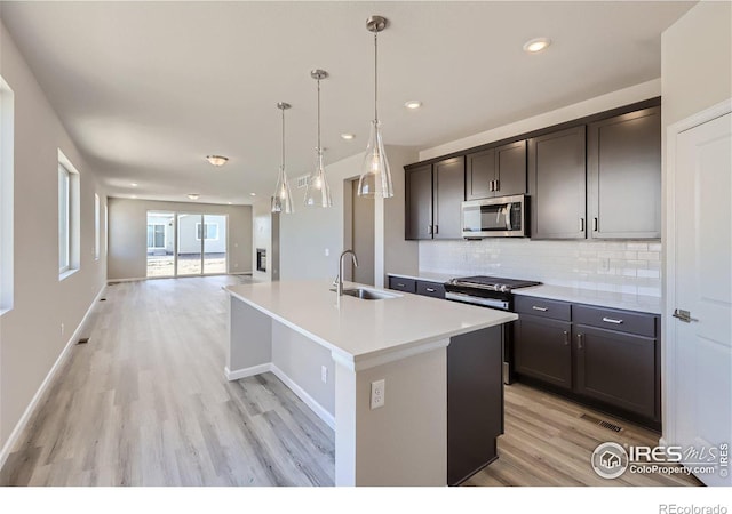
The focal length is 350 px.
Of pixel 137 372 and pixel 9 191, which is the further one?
pixel 137 372

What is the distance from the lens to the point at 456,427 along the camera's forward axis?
1885mm

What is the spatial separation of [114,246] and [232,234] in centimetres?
335

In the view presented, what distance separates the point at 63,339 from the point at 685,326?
546 cm

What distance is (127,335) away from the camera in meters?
4.86

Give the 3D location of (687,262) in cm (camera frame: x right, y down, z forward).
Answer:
(178, 3, 195)

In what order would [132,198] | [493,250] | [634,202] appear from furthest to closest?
[132,198], [493,250], [634,202]

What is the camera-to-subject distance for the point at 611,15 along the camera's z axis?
200cm

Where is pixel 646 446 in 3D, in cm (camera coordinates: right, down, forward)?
(183, 123, 229)

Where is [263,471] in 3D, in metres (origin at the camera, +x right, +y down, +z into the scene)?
(-0.59, 1.23, 2.02)

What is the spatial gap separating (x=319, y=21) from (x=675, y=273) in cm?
253

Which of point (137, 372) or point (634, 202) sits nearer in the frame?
point (634, 202)

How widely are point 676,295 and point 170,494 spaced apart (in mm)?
2672

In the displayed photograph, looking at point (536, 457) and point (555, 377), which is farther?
point (555, 377)

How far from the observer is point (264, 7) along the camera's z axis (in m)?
1.93

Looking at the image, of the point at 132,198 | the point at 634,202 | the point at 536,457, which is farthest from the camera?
the point at 132,198

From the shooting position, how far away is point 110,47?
2.33 metres

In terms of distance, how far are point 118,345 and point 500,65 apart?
5.11 metres

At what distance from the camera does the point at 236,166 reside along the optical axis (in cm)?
599

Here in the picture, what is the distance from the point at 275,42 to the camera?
227 centimetres

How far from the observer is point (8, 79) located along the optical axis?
223 centimetres

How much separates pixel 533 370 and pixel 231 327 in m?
2.75

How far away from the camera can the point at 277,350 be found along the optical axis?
3.38 m
